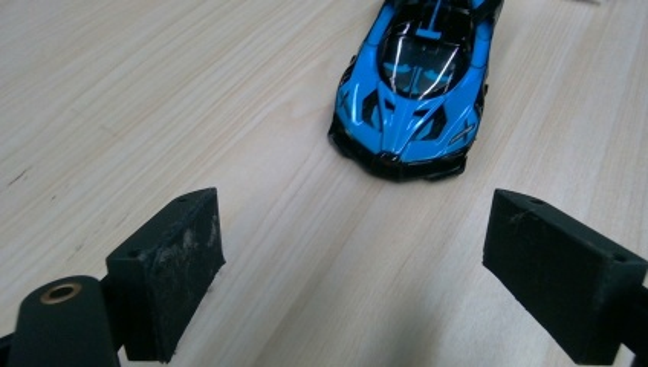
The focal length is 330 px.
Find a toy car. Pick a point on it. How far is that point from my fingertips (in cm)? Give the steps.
Where the fingertips would meet: pixel (352, 205), depth ≈ 11.4 cm
Toy car: pixel (413, 83), depth ≈ 15.7 cm
Forward = object depth − fingertip depth = 15.7 − 11.4 = 4.3 cm
Right of the fingertips ≈ 3.3 cm
Down from the fingertips ≈ -5.5 cm
Straight-line distance = √(forward² + right² + down²) = √(4.3² + 3.3² + (-5.5)²) = 7.7 cm
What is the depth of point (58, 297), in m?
0.061
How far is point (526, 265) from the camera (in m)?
0.080
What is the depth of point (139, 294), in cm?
6.4
